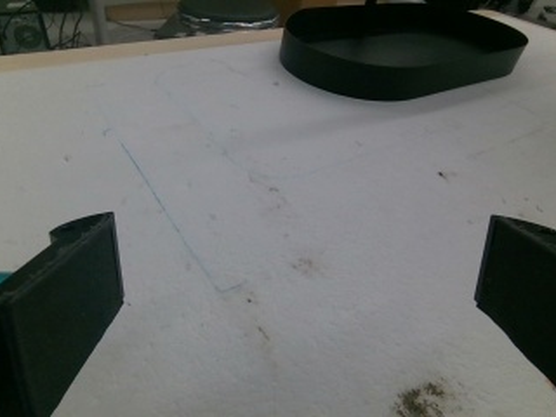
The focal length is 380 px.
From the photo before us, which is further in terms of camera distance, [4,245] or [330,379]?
[4,245]

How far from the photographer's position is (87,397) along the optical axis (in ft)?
0.400

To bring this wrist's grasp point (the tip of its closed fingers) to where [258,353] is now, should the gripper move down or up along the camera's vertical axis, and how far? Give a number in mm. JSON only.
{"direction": "down", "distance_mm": 48}

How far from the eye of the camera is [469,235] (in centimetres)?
21.4

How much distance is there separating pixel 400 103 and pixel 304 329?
9.90 inches

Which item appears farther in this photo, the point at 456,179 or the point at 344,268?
the point at 456,179

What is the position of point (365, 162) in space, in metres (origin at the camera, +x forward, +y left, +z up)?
(0.259, -0.059, 0.031)

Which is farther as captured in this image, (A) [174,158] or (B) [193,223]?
(A) [174,158]

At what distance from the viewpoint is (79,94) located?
0.280m

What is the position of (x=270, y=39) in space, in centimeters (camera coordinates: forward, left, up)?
(43.3, 0.9, 19.5)

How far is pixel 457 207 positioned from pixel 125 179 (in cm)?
19.7

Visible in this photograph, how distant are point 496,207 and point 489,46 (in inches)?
12.60

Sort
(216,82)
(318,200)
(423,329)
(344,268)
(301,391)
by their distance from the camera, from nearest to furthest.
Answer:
(301,391), (423,329), (344,268), (318,200), (216,82)

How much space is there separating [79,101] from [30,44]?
4.527 ft

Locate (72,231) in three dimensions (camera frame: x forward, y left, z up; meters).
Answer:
(0.076, 0.042, -0.005)

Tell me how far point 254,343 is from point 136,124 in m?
0.182

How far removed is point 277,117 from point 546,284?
23.8 cm

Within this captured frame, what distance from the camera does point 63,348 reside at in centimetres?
6.2

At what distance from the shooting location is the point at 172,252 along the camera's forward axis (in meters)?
0.175

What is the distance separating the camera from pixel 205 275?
168 mm

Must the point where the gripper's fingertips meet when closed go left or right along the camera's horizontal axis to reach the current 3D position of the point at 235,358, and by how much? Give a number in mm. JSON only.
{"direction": "left", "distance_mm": 20}

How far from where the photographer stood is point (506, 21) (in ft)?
1.998

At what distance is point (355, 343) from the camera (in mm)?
153

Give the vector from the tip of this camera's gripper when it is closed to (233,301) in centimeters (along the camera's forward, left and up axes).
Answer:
(4.5, 2.3, -3.2)

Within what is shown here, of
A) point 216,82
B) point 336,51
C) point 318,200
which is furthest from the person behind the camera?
point 336,51

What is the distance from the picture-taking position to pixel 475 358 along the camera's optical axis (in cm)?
15.5

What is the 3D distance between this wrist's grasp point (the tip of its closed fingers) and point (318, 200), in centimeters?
10.9
